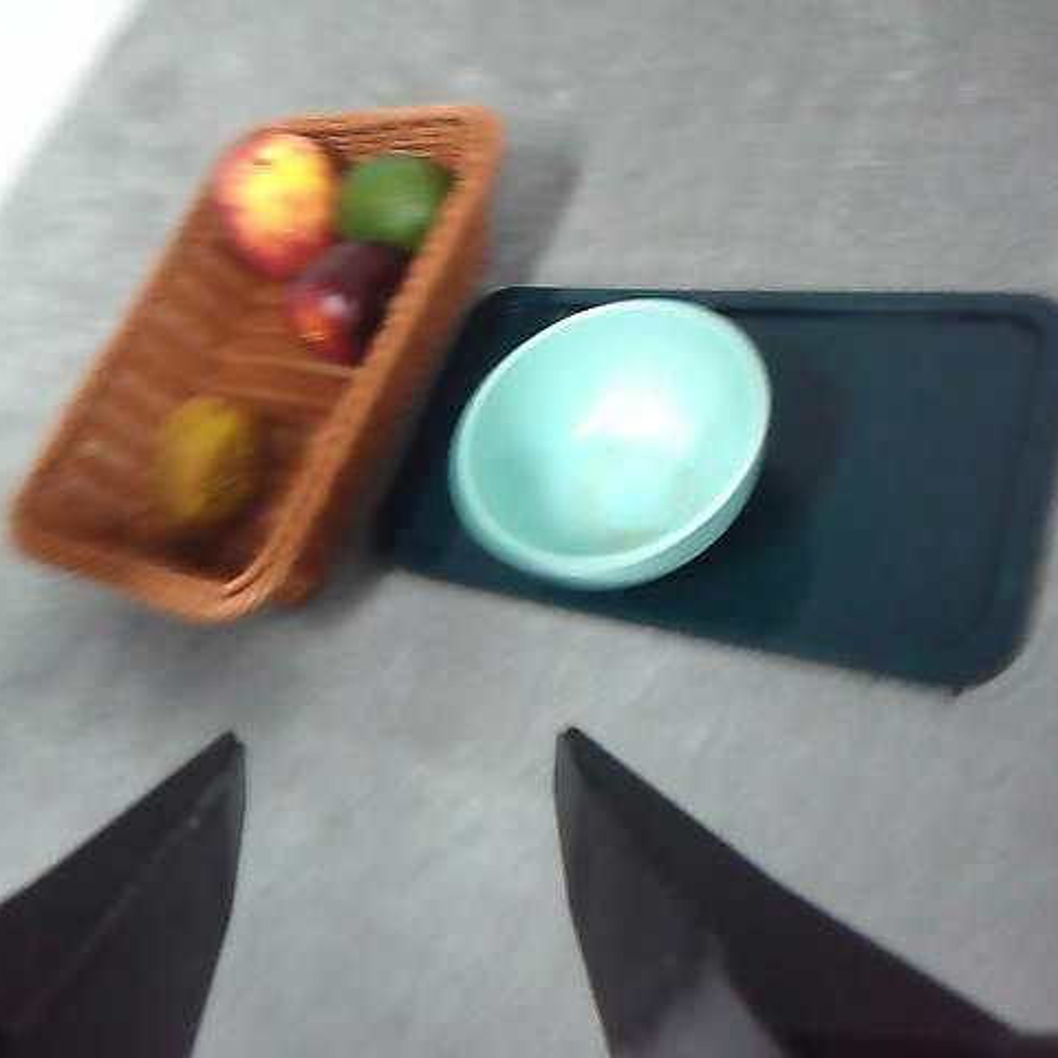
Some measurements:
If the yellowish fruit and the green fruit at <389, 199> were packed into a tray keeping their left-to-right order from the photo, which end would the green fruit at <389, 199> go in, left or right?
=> right
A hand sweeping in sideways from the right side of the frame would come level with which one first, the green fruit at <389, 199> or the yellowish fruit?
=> the green fruit
